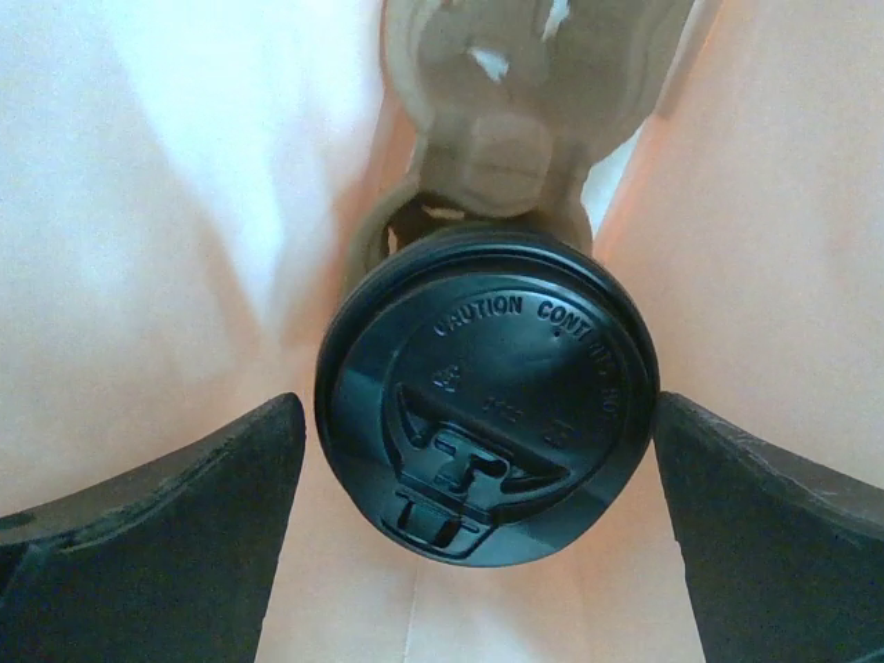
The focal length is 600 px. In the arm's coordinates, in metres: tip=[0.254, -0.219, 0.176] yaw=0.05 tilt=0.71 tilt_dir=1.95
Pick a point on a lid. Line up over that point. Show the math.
Lid: pixel (488, 372)
Where the gripper would land: (478, 404)
Error right in the image ≈ 0.005 m
Error up in the image ≈ 0.011 m
Image right, in the arm's axes = (cos(yaw), sin(yaw)) = (cos(0.05), sin(0.05)) = (0.999, 0.050)
Image up, in the arm's axes = (-sin(yaw), cos(yaw)) = (-0.050, 0.999)
Move = error right * image right + error up * image up = 0.005 * (0.999, 0.050) + 0.011 * (-0.050, 0.999) = (0.004, 0.011) m
Goal = tip + move = (0.254, -0.219) + (0.004, 0.011) = (0.258, -0.208) m
Distance to move = sqrt(0.004^2 + 0.011^2) = 0.012 m
Lined up before moving (within 0.02 m)? 0.012 < 0.02, so yes
